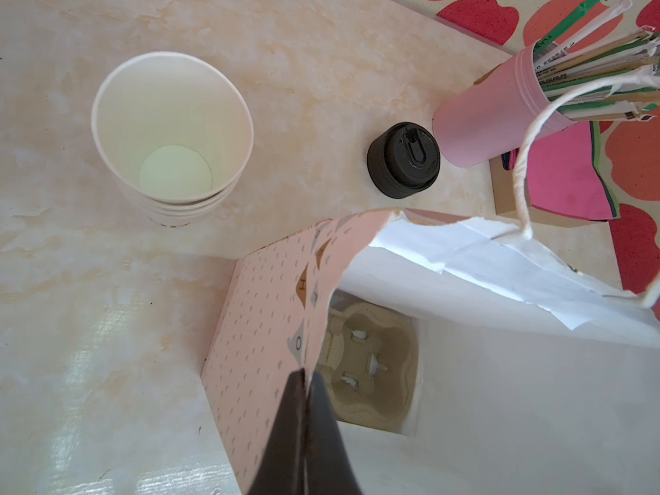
Is the paper bag @ [603, 430] less than 40 cm from where the fingers end?
A. Yes B. No
A. Yes
Is the lid less than 84 cm from where the fingers end?
A. No B. Yes
B. Yes
